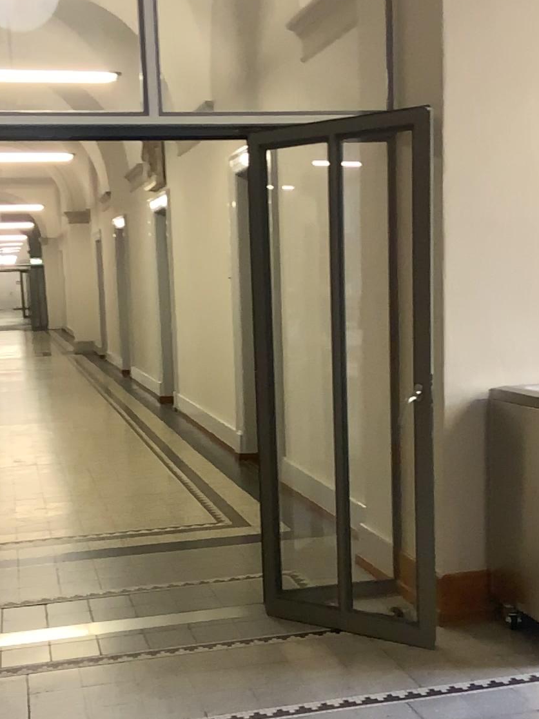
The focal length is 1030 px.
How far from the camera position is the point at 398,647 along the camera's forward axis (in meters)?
4.06

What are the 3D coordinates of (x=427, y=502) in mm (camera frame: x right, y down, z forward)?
(675, 613, 4379)

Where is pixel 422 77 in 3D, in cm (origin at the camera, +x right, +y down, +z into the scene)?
(63, -117, 438)

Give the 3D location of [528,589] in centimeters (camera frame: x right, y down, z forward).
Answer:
(104, 92, 408)

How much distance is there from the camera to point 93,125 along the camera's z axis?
13.9ft

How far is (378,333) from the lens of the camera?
16.0 ft

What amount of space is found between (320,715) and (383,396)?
5.86 feet

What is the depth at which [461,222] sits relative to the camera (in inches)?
169

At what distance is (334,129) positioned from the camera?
418 cm

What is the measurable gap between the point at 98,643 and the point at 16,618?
1.78ft

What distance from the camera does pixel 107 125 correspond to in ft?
13.9

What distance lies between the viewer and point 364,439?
4.99 meters

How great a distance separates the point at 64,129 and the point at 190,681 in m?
2.23

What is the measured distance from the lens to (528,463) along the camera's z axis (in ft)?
13.1

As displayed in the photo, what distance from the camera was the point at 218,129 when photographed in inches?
171
